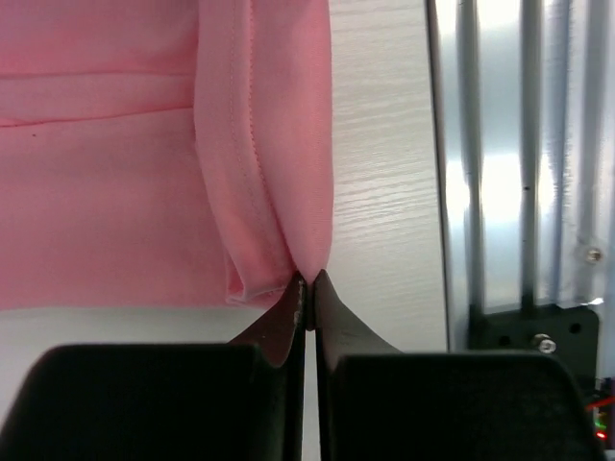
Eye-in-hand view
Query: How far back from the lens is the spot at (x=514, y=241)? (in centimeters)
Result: ~20.1 cm.
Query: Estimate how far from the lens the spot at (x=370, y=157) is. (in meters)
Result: ~0.185 m.
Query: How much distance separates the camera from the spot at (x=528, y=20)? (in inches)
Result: ~6.8 in.
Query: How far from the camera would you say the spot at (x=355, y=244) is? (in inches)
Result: ~7.7 in.
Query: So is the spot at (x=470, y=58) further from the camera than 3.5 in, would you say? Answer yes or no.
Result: Yes.
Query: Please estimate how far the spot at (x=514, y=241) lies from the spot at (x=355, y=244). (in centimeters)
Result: ~8.6 cm.
